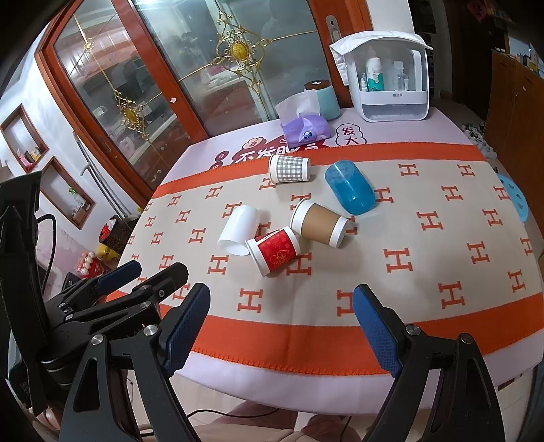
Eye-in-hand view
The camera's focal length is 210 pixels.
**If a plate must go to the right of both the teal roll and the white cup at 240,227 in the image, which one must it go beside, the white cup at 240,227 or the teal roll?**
the teal roll

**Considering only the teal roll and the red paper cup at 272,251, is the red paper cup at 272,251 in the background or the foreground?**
the foreground

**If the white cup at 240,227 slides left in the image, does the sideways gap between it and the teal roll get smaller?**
no

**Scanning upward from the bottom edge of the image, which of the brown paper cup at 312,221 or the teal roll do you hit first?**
the brown paper cup

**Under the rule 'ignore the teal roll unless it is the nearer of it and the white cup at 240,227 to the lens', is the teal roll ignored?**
yes

